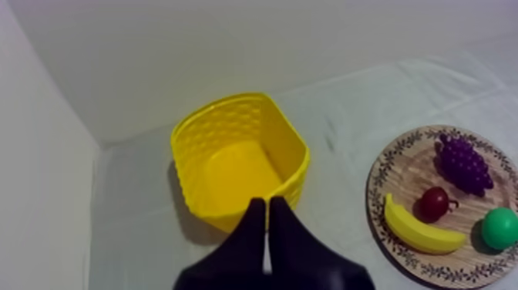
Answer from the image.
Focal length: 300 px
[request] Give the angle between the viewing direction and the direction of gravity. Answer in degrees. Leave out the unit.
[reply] 42
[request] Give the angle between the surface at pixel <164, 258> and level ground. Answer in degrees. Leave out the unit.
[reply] 0
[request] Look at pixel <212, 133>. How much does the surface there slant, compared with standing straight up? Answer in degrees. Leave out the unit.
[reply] 7
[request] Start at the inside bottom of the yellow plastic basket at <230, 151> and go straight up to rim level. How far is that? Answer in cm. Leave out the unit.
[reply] 11
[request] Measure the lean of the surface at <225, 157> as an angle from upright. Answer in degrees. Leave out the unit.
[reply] 84
